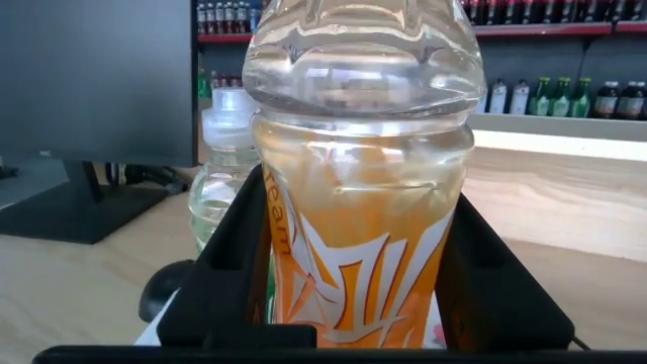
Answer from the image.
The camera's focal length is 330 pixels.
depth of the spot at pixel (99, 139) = 55.9 centimetres
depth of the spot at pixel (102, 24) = 52.2 centimetres
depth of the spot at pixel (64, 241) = 53.5 centimetres
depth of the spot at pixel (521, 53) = 177.3 centimetres
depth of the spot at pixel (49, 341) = 34.4 centimetres
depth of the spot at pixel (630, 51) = 161.6 centimetres
